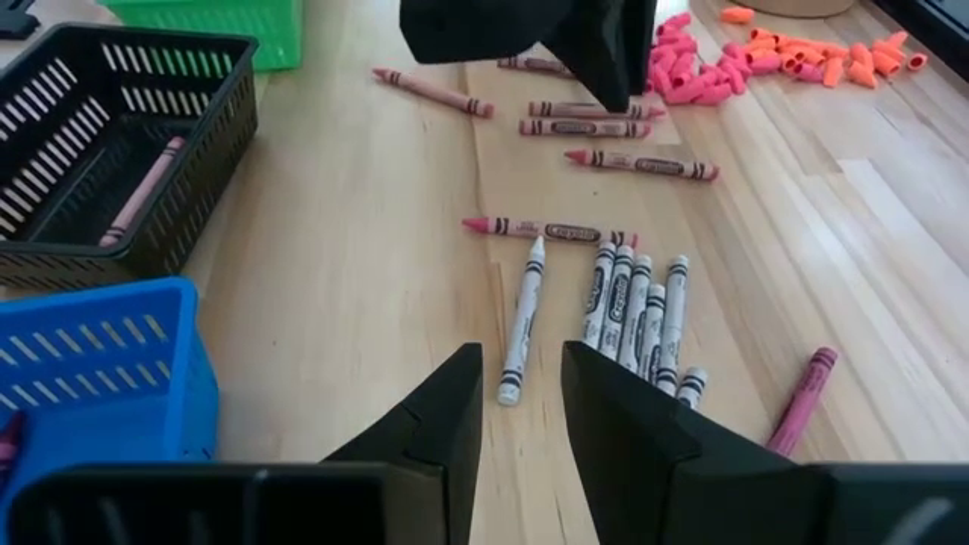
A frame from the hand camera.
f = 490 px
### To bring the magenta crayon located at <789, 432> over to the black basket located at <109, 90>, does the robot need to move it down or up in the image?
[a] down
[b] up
[b] up

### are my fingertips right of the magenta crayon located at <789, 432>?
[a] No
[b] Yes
[a] No

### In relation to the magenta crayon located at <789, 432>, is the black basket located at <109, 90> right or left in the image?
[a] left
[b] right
[a] left

